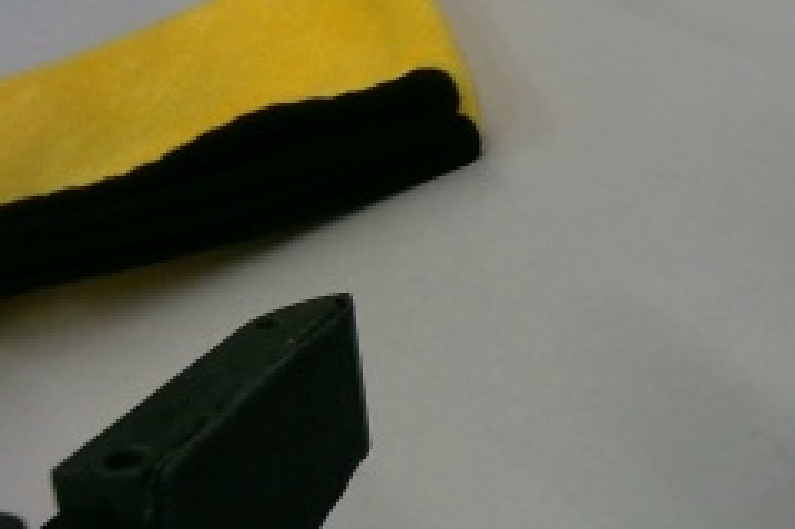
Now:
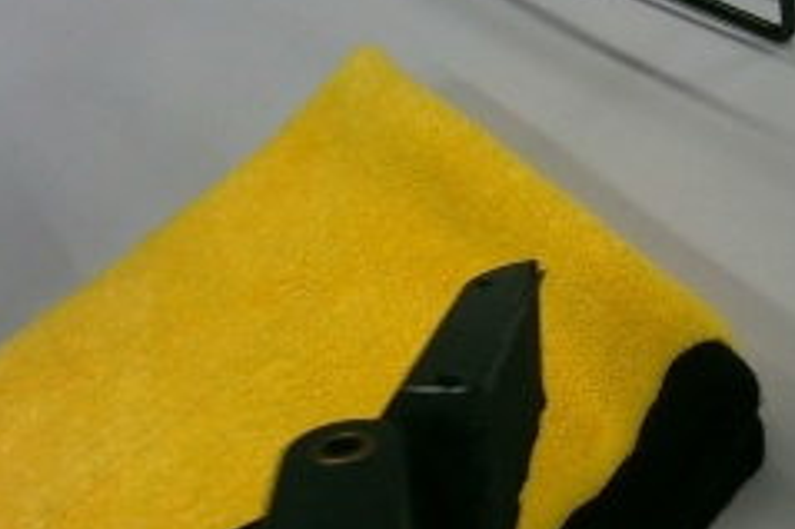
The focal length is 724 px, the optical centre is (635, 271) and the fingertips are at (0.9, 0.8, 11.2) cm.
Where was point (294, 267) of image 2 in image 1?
[289, 17]
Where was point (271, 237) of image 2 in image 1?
[284, 1]
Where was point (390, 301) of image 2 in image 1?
[324, 40]
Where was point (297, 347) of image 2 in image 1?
[269, 52]
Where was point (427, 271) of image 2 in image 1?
[348, 24]
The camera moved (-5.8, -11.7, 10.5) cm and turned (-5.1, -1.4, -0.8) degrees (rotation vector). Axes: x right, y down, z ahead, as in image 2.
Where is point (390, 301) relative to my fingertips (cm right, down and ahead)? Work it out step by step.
Match in image 1: (324, 40)
Lens distortion: small
With the camera's turn undone = (324, 40) rotated by (5.1, 1.4, 0.8) degrees = (339, -35)
Shift in y = -35 − 301 = -336 px
Pixels from centre = -35 − 271 = -306 px
Depth = (focal length × move down − pixels from centre × move ahead) ÷ shift = (724 × (-11.7) − (-306) × 10.5) ÷ (-336) = (-8470.8 − (-3213)) ÷ (-336) = -5257.8 ÷ (-336) = 15.6 cm
Right of the camera = (x − centre x) × depth ÷ focal length = (390 − 635) × 15.6 ÷ 724 = -5.3 cm
Down from the camera = (y − centre y) × depth ÷ focal length = (301 − 271) × 15.6 ÷ 724 = 0.6 cm
From the fingertips = (right, down, depth) − fingertips = (-5.3, 0.6, 15.6) − (0.9, 0.8, 11.2) = (-6.2, -0.2, 4.4) cm
Between the fingers? no
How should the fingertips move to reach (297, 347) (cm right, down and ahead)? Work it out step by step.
Match in image 1: (269, 52)
Lens distortion: small
With the camera's turn undone = (269, 52) rotated by (5.1, 1.4, 0.8) degrees = (283, -22)
Shift in y = -22 − 347 = -369 px
Pixels from centre = -22 − 271 = -293 px
Depth = (focal length × move down − pixels from centre × move ahead) ÷ shift = (724 × (-11.7) − (-293) × 10.5) ÷ (-369) = (-8470.8 − (-3076.5)) ÷ (-369) = -5394.3 ÷ (-369) = 14.6 cm
Right of the camera = (x − centre x) × depth ÷ focal length = (297 − 635) × 14.6 ÷ 724 = -6.8 cm
Down from the camera = (y − centre y) × depth ÷ focal length = (347 − 271) × 14.6 ÷ 724 = 1.5 cm
From the fingertips = (right, down, depth) − fingertips = (-6.8, 1.5, 14.6) − (0.9, 0.8, 11.2) = (-7.7, 0.7, 3.4) cm
Between the fingers? no
